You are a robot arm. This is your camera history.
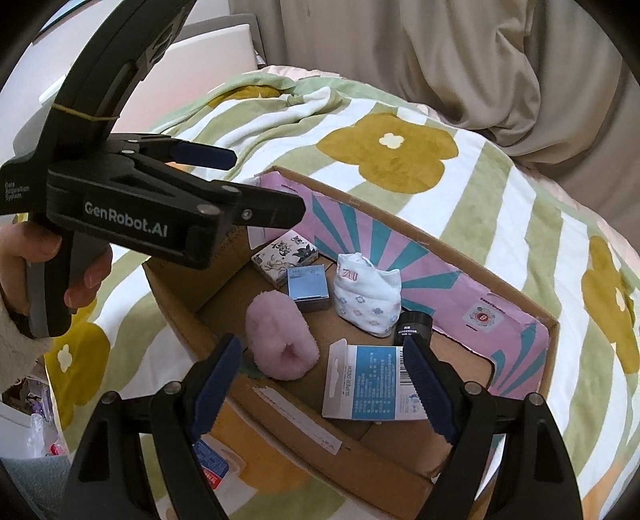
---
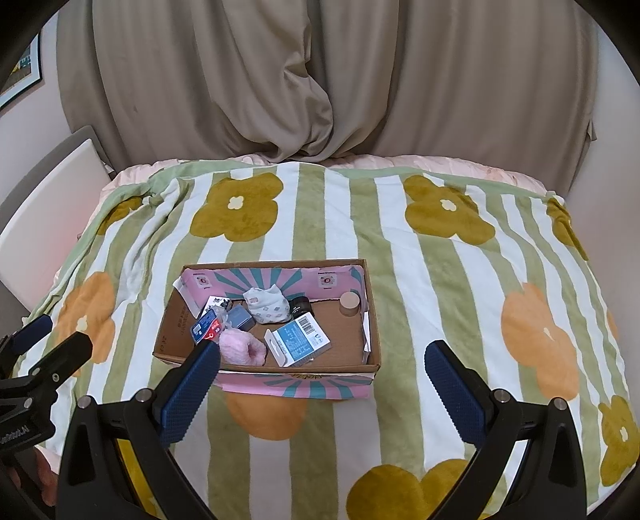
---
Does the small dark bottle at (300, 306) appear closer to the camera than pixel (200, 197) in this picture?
yes

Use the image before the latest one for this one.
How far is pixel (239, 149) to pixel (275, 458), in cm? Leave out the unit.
48.9

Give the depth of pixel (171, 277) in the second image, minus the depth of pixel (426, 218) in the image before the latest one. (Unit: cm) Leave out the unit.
15.7

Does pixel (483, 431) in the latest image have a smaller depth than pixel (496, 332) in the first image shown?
yes

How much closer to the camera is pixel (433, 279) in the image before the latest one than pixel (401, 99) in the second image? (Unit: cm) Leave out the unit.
42.7

